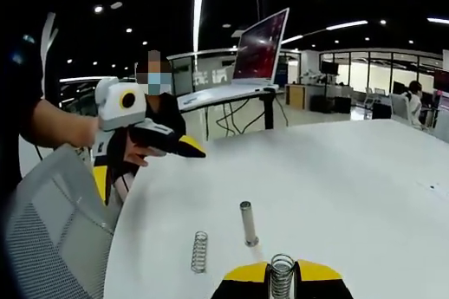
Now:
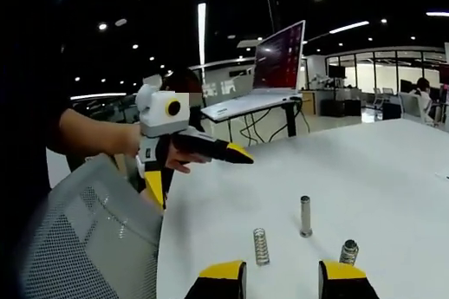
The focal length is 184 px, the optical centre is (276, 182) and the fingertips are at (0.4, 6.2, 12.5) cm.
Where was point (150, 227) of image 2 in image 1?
[110, 219]
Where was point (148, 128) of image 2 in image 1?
[103, 121]
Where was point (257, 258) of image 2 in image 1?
[192, 265]
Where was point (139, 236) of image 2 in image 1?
[100, 227]
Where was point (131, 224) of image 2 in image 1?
[93, 215]
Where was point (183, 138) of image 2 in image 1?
[139, 130]
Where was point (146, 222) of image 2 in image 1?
[107, 213]
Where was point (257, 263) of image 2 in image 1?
[192, 270]
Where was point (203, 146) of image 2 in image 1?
[157, 139]
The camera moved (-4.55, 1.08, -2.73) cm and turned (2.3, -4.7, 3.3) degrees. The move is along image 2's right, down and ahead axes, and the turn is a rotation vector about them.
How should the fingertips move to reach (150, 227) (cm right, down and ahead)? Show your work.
Same point in image 1: (110, 219)
Lens distortion: too large to triangulate
Estimated depth ≈ 25.9 cm
Right of the camera ≈ -22.0 cm
Down from the camera ≈ 7.8 cm
Offset = (right, down, depth) − fingertips = (-22.0, 7.8, 25.9) − (0.4, 6.2, 12.5) = (-22.4, 1.6, 13.4) cm
Between the fingers? no
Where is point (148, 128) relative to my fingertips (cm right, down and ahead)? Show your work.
Same point in image 1: (103, 121)
Lens distortion: too large to triangulate
Estimated depth ≈ 20.2 cm
Right of the camera ≈ -17.7 cm
Down from the camera ≈ -7.5 cm
Offset = (right, down, depth) − fingertips = (-17.7, -7.5, 20.2) − (0.4, 6.2, 12.5) = (-18.1, -13.7, 7.7) cm
Between the fingers? no
